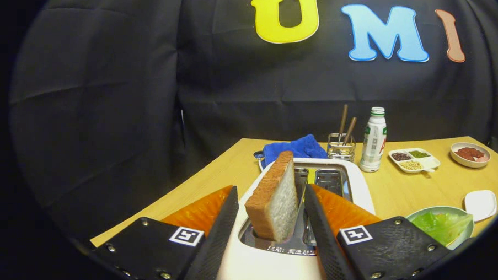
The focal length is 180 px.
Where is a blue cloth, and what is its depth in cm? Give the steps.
Location: (304, 146)
Endpoints: (263, 153), (320, 145)
Apparent span = √((320 - 263)² + (153 - 145)²) = 58 px
Physical span ≈ 16.7 cm
Depth = focal length · physical span / apparent span = 180 · 16.7 / 58 = 51.8 cm
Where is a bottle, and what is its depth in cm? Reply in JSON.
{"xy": [375, 130], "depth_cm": 40.9}
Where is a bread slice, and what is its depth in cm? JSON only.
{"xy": [272, 203], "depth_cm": 11.0}
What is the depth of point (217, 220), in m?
0.085
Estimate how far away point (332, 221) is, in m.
0.084
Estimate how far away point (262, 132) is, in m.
0.775
